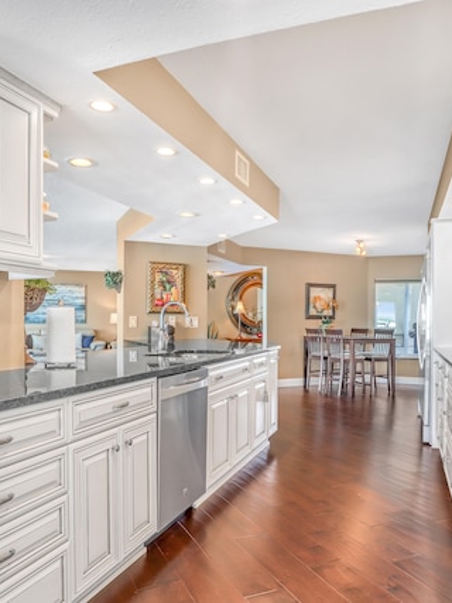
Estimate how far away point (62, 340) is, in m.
2.36
